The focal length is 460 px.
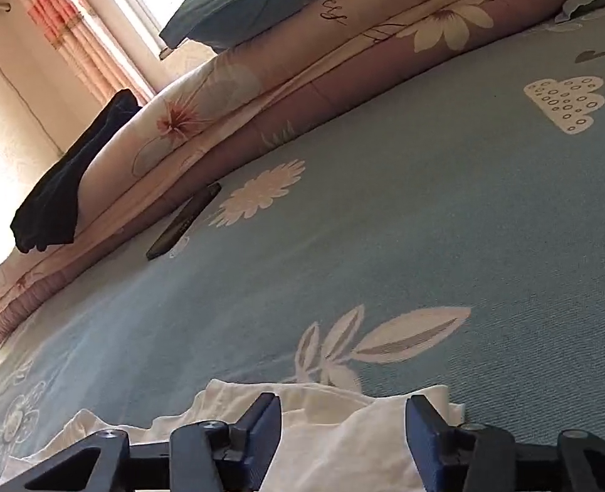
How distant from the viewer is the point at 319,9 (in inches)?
26.04

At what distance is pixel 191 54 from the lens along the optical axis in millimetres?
2314

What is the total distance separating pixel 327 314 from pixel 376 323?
0.05 meters

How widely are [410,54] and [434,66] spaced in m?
0.04

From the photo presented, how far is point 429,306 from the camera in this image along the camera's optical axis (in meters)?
0.25

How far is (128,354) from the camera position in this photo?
453 millimetres

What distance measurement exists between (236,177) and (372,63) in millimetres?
288

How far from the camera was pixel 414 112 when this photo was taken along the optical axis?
533 mm

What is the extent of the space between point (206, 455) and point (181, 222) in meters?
0.69

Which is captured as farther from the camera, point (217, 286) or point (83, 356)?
point (83, 356)

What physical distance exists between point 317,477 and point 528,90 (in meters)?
0.39

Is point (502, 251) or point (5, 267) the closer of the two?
point (502, 251)

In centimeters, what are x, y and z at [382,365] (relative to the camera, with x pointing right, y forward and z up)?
(4.1, 23.3, -6.1)

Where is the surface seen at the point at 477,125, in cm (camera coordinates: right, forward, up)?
(15.7, 39.9, 11.3)

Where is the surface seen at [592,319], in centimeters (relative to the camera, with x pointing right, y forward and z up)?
(12.6, 17.4, -2.9)

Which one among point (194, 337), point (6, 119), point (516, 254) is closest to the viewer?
point (516, 254)

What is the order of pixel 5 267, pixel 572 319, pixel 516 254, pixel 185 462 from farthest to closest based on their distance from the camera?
pixel 5 267 > pixel 516 254 > pixel 572 319 > pixel 185 462

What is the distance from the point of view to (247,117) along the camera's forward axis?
2.517ft

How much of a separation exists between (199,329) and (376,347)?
199 millimetres

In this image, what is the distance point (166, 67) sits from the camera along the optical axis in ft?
7.79

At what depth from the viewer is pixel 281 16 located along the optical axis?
26.47 inches

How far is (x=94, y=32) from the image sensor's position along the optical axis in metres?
2.15

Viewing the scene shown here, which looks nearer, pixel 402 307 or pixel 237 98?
pixel 402 307
